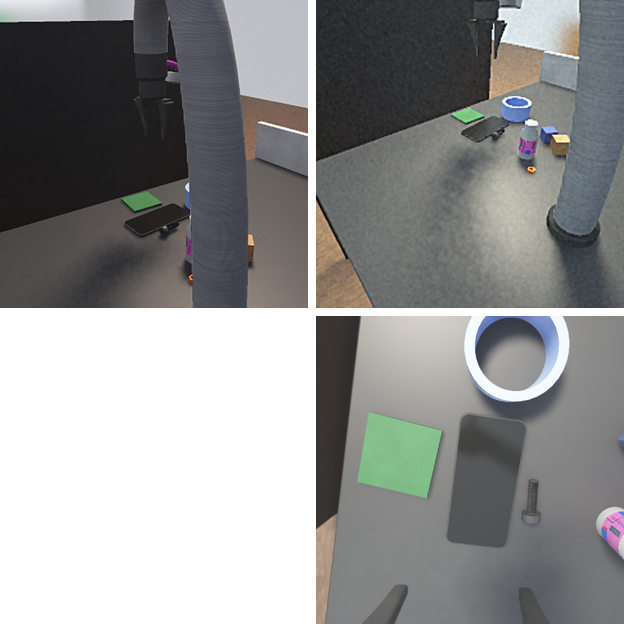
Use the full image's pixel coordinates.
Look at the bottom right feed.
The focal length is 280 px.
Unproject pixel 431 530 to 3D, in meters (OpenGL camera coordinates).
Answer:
(-0.047, -0.074, -0.340)

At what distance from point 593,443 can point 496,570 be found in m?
0.196

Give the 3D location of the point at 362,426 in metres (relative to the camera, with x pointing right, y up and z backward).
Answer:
(-0.119, 0.048, -0.314)

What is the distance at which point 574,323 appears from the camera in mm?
285

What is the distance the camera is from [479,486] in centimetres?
31.8

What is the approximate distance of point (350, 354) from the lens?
1.030 meters

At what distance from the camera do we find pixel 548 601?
1.182 ft

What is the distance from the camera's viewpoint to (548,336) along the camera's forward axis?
0.269 metres

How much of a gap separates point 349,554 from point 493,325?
31.4 cm

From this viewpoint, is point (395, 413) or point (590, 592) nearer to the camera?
point (395, 413)

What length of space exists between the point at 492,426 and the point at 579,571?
0.218 metres

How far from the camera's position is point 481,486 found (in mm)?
318

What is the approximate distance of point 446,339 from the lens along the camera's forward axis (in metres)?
0.291

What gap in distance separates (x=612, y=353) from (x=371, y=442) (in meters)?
0.279

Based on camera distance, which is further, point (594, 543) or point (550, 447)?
point (594, 543)

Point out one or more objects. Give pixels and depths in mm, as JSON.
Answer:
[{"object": "phone", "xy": [485, 479], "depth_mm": 316}, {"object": "bolt", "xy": [531, 504], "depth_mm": 313}, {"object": "tile", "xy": [398, 454], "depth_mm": 312}]

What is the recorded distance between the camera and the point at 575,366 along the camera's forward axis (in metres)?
0.294
